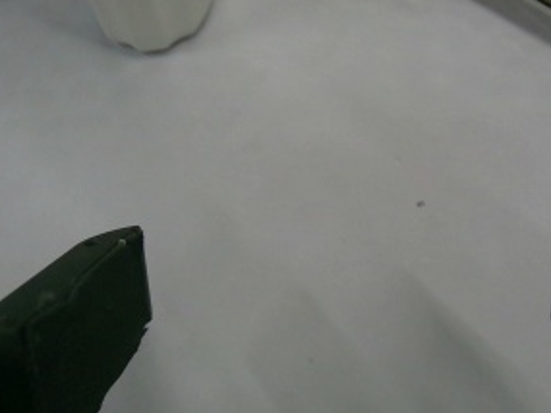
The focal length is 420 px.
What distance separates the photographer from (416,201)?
0.471 feet

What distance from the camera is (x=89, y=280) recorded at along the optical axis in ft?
0.229

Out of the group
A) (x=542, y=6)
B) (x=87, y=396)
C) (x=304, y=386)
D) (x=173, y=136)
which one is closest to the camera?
(x=87, y=396)

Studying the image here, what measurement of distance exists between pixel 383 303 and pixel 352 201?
38 mm

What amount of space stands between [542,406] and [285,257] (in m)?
0.085

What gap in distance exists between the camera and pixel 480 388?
111mm

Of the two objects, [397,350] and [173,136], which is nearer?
[397,350]

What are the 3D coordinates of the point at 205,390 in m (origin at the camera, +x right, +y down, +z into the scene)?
(-0.019, 0.052, 0.119)

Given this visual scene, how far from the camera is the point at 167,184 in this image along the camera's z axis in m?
0.157

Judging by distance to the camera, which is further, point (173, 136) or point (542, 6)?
point (542, 6)

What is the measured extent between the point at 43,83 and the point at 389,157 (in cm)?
15.0

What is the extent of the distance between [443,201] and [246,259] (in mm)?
71

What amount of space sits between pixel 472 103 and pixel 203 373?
141mm

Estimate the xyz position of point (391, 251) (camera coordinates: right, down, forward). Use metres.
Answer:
(0.038, 0.015, 0.135)

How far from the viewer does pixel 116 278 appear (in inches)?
3.01

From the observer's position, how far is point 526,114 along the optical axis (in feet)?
0.521

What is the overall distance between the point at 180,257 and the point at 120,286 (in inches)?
2.50

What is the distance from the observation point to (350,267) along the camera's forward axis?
13.3cm

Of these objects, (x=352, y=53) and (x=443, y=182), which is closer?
(x=443, y=182)

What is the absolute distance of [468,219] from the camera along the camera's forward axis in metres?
0.138

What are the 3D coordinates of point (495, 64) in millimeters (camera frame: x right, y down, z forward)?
(95, -61, 174)

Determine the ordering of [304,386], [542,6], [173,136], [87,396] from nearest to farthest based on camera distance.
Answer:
[87,396]
[304,386]
[173,136]
[542,6]

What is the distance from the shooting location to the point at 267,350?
123 millimetres
